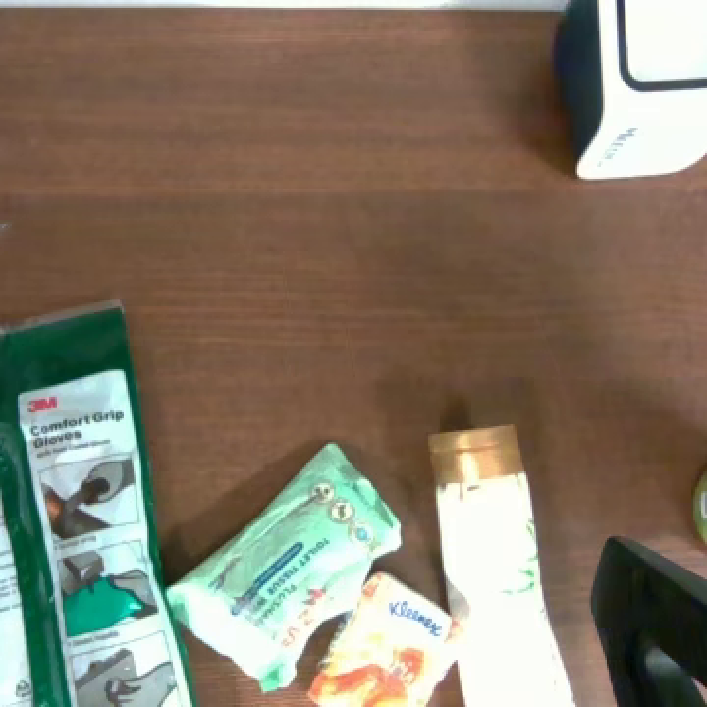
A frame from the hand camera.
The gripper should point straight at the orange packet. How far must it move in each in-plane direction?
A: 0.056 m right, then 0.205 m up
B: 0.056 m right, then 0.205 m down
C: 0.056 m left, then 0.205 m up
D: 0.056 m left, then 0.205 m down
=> B
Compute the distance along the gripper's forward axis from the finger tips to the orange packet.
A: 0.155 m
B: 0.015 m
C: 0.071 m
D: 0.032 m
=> A
